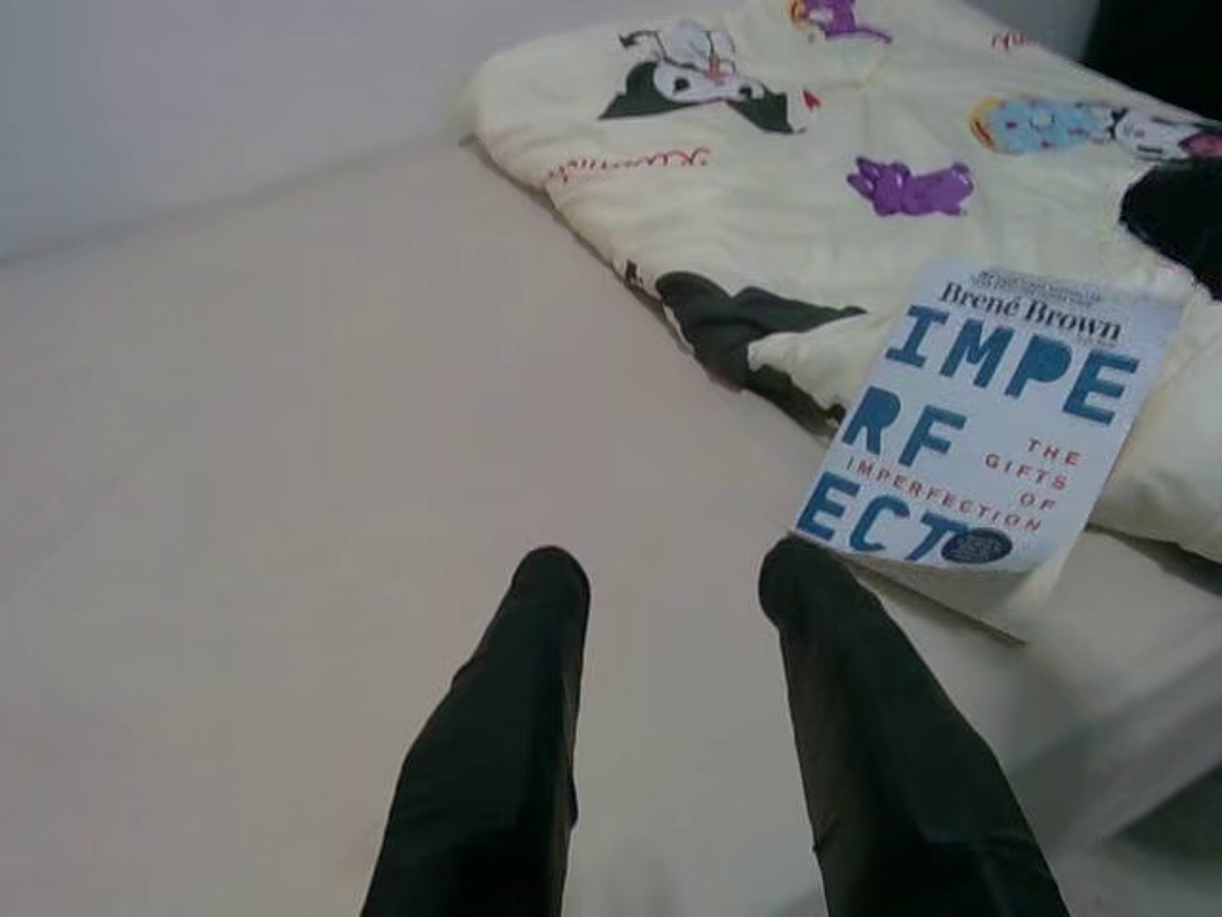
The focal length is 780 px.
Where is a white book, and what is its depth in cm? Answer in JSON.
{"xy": [986, 438], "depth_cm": 44.9}
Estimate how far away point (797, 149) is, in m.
0.73
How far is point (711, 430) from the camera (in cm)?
55.0
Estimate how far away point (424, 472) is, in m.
0.55
